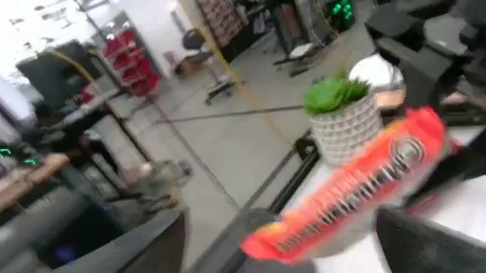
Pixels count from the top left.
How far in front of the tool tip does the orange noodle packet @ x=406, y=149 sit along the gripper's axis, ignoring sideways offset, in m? 0.041 m.
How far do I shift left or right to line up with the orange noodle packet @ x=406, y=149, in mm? 61 mm to the right.
